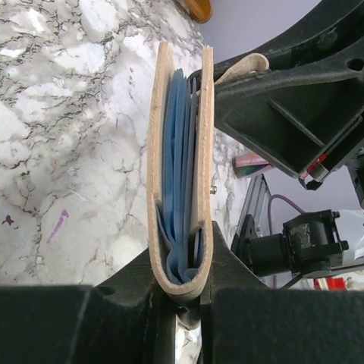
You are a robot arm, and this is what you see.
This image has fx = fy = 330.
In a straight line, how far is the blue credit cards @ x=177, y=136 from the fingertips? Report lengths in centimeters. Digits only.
6.6

